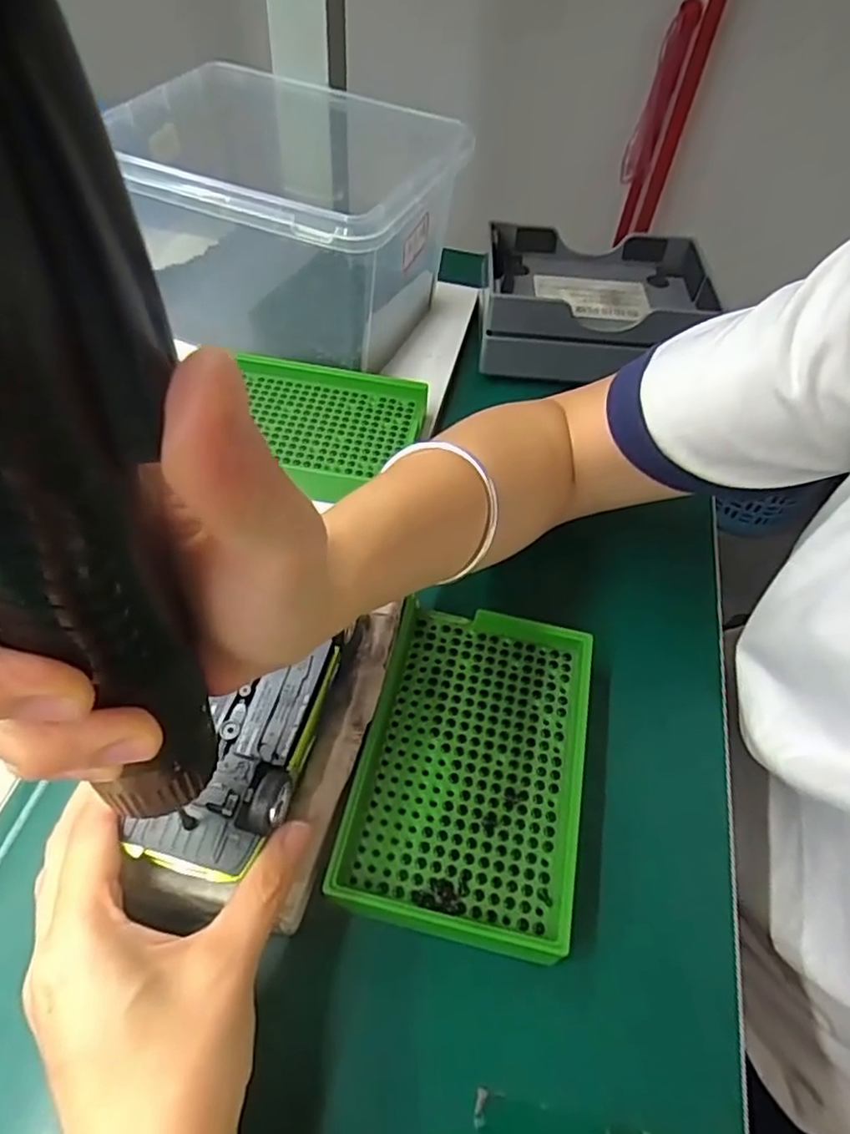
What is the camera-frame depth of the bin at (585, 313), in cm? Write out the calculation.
Opposite edges: (482, 293), (720, 313)
Physical size across the line of sight ~ 16.8 cm
Apparent size = sqrt((720 - 482)**2 + (313 - 293)**2) = 239 px
Focal length ~ 670 px
Distance from the camera = focal length * physical size / apparent size = 670 * 16.8 / 239 = 47.1 cm
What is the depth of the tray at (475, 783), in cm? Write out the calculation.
Opposite edges: (523, 619), (443, 939)
Physical size across the line of sight ~ 14.3 cm
Apparent size = sqrt((523 - 443)**2 + (939 - 619)**2) = 330 px
Distance from the camera = focal length * physical size / apparent size = 670 * 14.3 / 330 = 29.0 cm
